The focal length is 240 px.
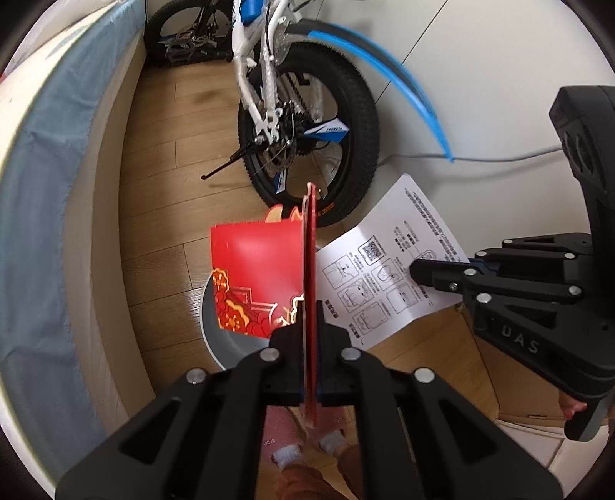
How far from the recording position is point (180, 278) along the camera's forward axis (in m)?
0.534

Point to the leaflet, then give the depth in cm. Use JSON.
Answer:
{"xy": [388, 277], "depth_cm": 17.3}

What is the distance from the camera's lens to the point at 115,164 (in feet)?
1.321

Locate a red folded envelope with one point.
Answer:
[258,277]

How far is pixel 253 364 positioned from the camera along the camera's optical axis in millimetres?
72

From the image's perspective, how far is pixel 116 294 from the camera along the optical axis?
33.3 cm

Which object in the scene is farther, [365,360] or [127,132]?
[127,132]

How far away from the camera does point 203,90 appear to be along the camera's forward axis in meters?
0.714

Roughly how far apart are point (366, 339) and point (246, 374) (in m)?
0.126

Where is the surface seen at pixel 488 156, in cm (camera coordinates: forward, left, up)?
(23.7, -24.7, 12.8)

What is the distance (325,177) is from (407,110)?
0.370 meters

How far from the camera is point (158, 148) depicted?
0.606m

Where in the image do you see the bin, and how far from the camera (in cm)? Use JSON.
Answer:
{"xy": [207, 319], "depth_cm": 29.0}

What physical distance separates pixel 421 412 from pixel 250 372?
54 mm

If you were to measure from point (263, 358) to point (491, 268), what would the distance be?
0.126 meters

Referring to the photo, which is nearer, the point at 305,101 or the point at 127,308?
the point at 127,308

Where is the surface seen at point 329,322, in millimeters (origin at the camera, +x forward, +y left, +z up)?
(179, -16, -58)

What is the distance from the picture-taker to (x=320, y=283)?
0.602 ft

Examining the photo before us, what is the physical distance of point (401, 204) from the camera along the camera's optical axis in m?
0.147

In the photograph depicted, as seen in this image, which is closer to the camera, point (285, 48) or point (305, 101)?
point (285, 48)
